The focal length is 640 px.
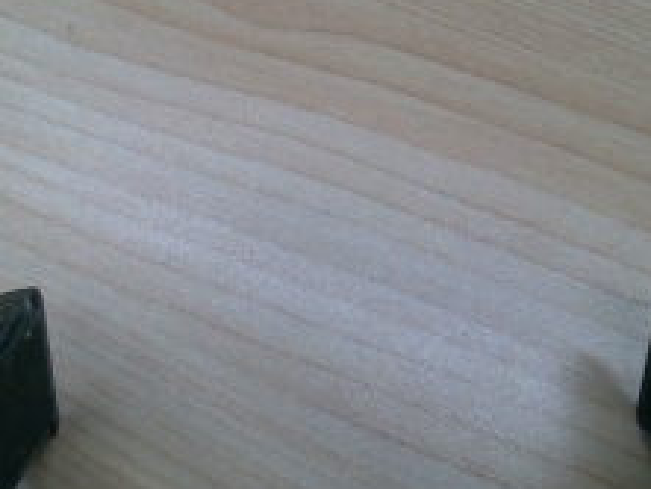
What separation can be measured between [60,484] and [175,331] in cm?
2.9

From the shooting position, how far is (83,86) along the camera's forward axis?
12.8cm

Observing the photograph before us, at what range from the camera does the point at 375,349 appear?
0.105m

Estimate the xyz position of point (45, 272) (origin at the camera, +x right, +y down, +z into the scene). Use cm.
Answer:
(-4.8, 0.5, 10.8)

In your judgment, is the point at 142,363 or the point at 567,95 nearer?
the point at 142,363

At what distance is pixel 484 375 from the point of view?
104 millimetres

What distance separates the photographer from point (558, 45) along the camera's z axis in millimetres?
138

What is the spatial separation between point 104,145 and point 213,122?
0.021 m

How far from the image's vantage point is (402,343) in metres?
0.105

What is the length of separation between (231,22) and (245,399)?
0.082 metres

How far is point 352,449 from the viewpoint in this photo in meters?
0.097

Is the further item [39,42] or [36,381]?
[39,42]

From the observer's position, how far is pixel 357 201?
117 millimetres

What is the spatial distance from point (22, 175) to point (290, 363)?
0.203 feet

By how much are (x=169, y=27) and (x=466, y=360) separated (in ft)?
0.301

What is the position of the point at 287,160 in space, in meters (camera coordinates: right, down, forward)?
(-0.007, -0.016, 0.121)

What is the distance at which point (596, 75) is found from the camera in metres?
0.135

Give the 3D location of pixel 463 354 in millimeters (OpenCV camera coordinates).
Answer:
(22, 18, 105)

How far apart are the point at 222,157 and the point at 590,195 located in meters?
0.069

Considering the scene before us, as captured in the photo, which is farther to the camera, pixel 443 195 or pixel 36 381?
pixel 443 195

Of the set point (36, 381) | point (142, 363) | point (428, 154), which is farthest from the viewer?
point (428, 154)

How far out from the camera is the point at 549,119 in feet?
0.422

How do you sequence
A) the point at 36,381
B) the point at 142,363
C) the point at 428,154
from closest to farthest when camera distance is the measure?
the point at 36,381, the point at 142,363, the point at 428,154
